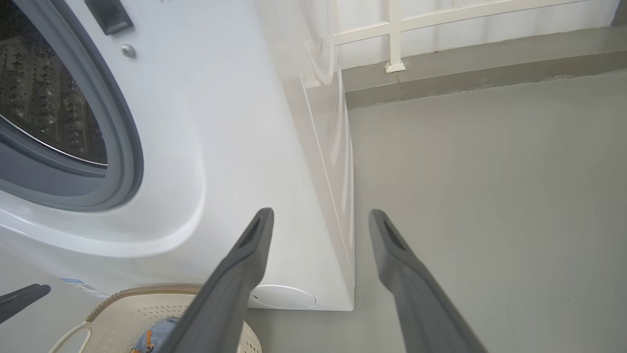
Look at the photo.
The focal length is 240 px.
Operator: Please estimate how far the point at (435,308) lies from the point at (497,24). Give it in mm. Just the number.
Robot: 1186
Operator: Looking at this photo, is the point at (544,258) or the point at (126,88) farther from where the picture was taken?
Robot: point at (544,258)
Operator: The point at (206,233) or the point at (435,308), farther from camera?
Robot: point at (206,233)
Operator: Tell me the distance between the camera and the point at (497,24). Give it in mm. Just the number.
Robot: 846
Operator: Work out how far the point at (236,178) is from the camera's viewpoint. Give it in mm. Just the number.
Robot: 195
